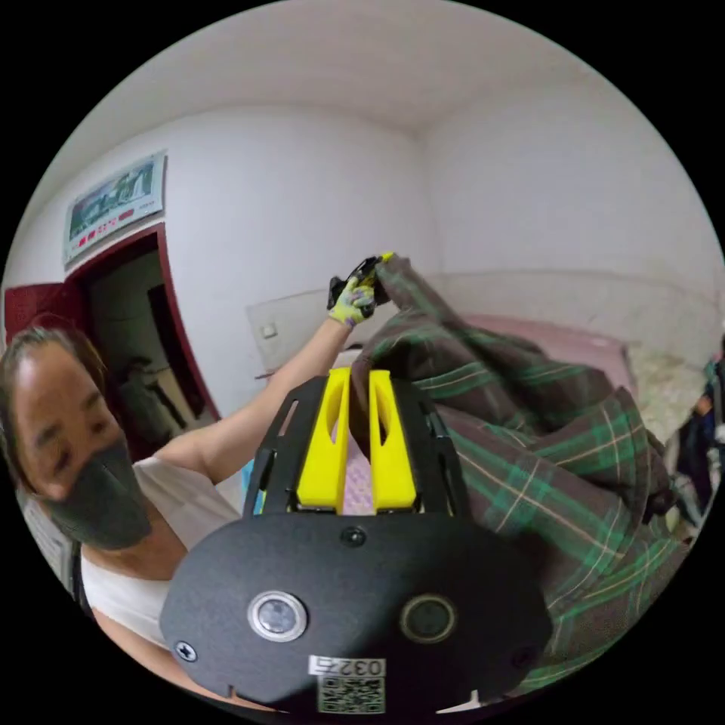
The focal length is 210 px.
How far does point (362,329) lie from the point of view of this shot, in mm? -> The camera sees point (362,329) at a depth of 1785 millimeters.
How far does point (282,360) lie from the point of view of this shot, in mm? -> The camera sees point (282,360) at a depth of 1570 millimeters.
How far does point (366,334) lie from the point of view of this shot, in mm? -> The camera sees point (366,334) at a depth of 1826 millimeters.
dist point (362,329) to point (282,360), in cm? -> Taking depth into account, point (362,329) and point (282,360) are 71 centimeters apart.
